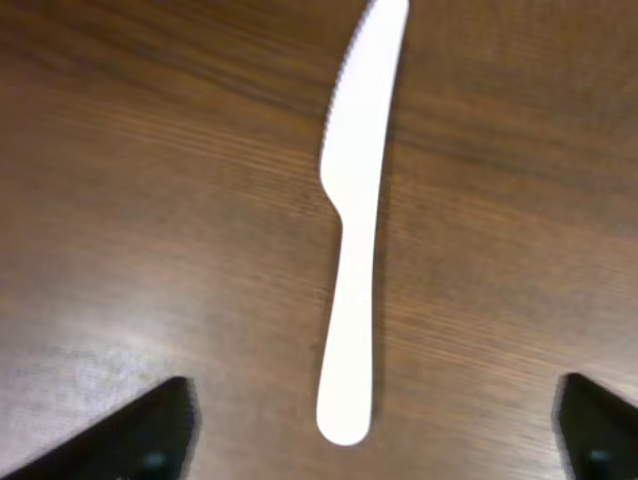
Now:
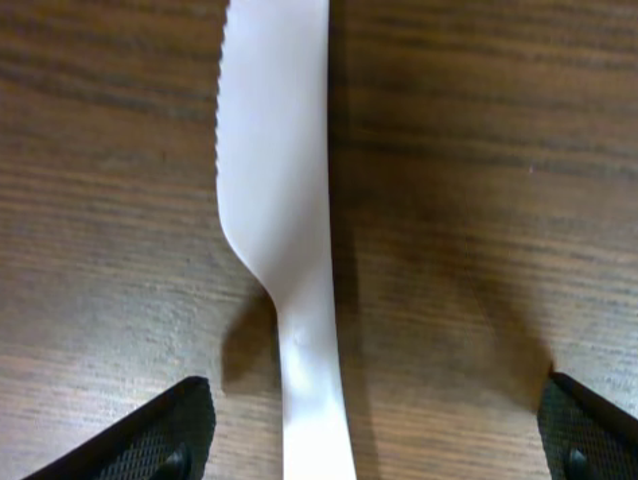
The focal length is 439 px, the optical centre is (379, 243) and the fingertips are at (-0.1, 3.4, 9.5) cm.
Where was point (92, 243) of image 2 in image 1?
[237, 178]
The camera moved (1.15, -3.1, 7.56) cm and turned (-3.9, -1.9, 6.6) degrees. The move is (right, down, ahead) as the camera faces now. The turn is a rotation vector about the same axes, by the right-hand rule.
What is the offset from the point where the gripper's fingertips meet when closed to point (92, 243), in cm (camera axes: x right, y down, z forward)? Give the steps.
In image 1: (237, 178)
Lens distortion: small
Without the rotation = (237, 178) rotated by (3.9, 1.9, -6.6) degrees = (243, 164)
Disparity in x = 243 − 92 = 151 px
Pixels from centre = 243 − 379 = -136 px
Depth = (focal length × move right − pixels from centre × move ahead) ÷ disparity = (439 × 1.15 − (-136) × 7.56) ÷ 151 = (504.85 − (-1028.16)) ÷ 151 = 1533.01 ÷ 151 = 10.2 cm
Right of the camera = (x − centre x) × depth ÷ focal length = (92 − 379) × 10.2 ÷ 439 = -6.7 cm
Down from the camera = (y − centre y) × depth ÷ focal length = (243 − 243) × 10.2 ÷ 439 = 0.0 cm
Offset = (right, down, depth) − fingertips = (-6.7, 0.0, 10.2) − (-0.1, 3.4, 9.5) = (-6.6, -3.4, 0.7) cm
If I closed now, would that point be between the fingertips? no
